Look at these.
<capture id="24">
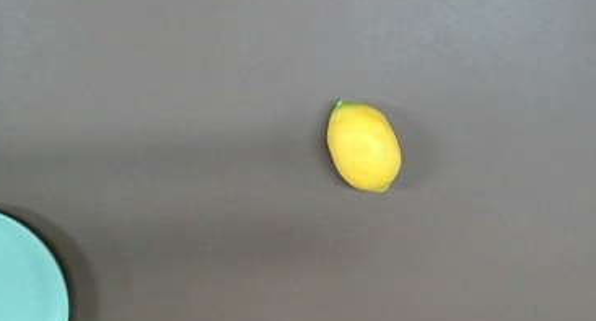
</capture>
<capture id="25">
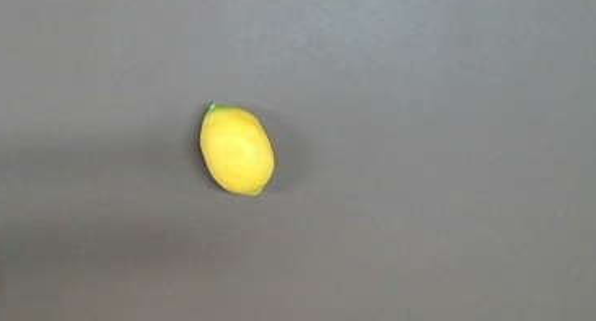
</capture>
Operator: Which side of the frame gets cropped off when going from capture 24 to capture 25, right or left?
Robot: left
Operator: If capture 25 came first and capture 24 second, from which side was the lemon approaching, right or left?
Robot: left
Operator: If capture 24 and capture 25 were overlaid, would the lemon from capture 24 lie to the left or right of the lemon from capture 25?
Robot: right
